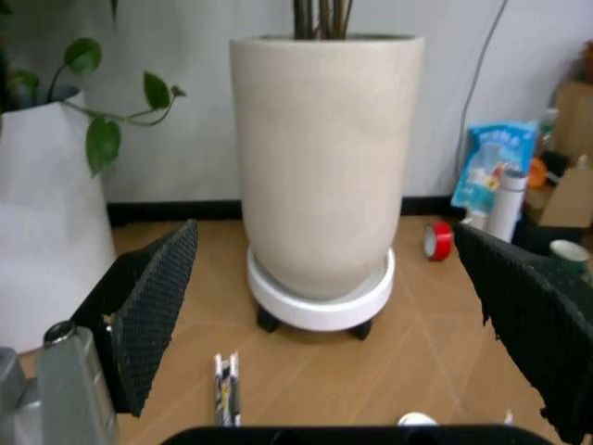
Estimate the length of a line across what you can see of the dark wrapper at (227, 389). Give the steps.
True span ≈ 4.7 cm
Edges: (215, 390), (238, 389)
Span in the image = √((238 - 215)² + (390 - 389)²) = 23 px
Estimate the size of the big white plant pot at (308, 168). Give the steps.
True span ≈ 34.1 cm
Edges: (241, 170), (403, 166)
Span in the image = √((403 - 241)² + (170 - 166)²) = 162 px
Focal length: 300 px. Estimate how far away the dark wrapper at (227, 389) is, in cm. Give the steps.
Distance = focal length × true span / span in the image = 300 × 4.7 / 23 = 61.3 cm
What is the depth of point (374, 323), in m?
0.79
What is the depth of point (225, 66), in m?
1.00
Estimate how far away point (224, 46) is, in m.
0.98
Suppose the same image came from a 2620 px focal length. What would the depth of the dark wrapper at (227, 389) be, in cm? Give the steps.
Distance = focal length × true span / span in the image = 2620 × 4.7 / 23 = 535.4 cm
